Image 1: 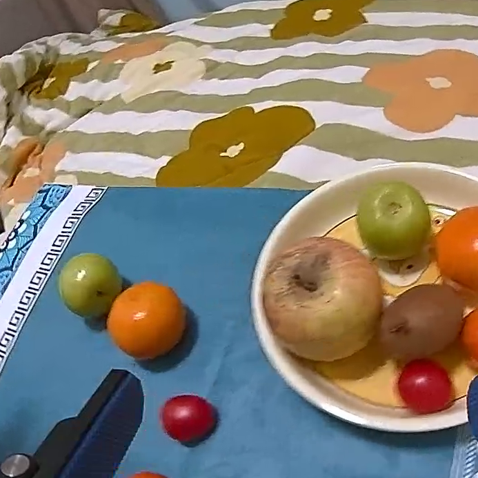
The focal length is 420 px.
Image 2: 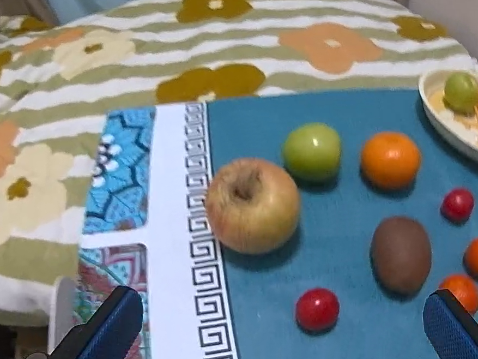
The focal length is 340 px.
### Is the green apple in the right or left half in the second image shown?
Right.

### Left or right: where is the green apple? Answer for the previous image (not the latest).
Right.

